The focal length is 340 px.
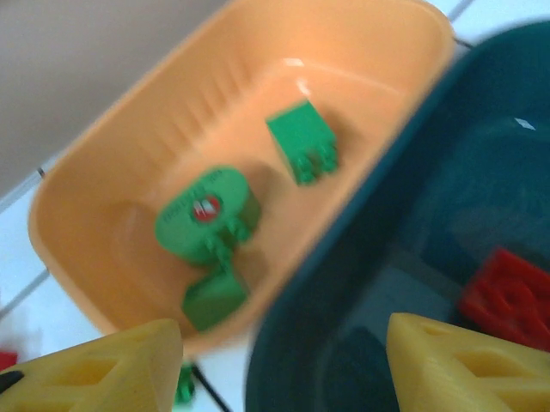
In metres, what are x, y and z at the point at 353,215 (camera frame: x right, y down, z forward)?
(0.032, 0.003, 0.139)

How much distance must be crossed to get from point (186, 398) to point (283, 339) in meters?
0.084

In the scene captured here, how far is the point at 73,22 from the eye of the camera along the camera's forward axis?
33.0 centimetres

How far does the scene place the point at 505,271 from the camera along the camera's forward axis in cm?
15.1

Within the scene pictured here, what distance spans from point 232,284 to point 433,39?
174 millimetres

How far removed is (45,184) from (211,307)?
0.399 ft

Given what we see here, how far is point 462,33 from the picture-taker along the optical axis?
0.265 metres

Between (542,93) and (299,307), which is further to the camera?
(542,93)

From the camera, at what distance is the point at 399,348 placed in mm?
84

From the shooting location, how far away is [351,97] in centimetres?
24.9

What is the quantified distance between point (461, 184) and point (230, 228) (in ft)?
0.452

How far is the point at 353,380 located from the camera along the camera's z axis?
0.163 metres

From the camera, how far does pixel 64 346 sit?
0.215 metres

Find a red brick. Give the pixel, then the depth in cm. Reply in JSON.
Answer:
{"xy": [509, 296], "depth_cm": 14.7}

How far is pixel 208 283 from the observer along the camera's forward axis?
18.3cm

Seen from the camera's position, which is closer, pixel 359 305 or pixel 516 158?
pixel 359 305

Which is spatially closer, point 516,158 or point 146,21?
point 516,158

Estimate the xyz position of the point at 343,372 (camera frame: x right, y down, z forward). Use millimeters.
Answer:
(34, 80, 166)
